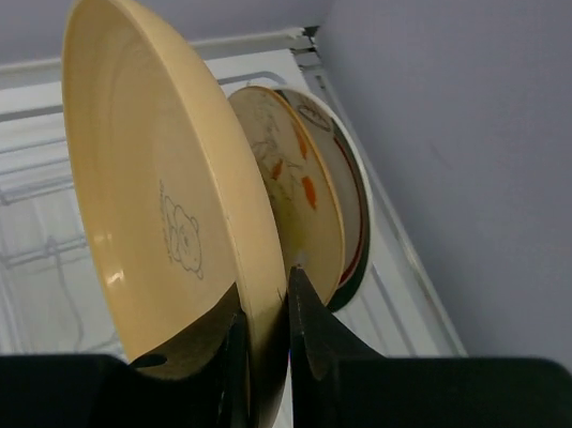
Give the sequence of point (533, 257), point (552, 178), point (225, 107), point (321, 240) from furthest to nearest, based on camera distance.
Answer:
point (533, 257), point (552, 178), point (321, 240), point (225, 107)

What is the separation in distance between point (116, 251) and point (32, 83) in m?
0.306

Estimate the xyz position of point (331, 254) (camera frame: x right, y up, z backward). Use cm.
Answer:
(3.2, -2.8, -29.6)

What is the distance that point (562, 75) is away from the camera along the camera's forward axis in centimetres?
34.3

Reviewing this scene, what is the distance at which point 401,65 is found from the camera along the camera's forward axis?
49.5 cm

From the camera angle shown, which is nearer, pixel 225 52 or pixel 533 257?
pixel 533 257

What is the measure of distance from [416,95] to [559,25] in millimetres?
167

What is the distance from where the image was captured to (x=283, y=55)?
587 mm

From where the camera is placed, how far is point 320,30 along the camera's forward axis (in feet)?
2.010

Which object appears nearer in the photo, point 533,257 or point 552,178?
point 552,178

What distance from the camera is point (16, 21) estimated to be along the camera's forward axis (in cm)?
41.9

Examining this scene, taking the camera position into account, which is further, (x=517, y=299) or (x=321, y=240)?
(x=517, y=299)

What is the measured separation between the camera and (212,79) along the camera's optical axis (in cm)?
12.3

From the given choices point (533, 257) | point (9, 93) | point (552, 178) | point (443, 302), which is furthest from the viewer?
point (443, 302)

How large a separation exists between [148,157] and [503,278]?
39.8cm

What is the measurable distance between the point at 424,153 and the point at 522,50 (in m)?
0.156

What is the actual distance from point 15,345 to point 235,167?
0.355 m

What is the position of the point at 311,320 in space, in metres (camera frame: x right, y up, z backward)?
(0.006, -0.024, -0.096)

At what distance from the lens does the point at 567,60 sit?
0.337 m

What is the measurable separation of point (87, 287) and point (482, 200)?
40.7 centimetres

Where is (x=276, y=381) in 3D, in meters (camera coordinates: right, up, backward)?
(-0.002, -0.046, -0.114)

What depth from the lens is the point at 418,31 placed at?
46.0 centimetres

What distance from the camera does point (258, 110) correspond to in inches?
13.46
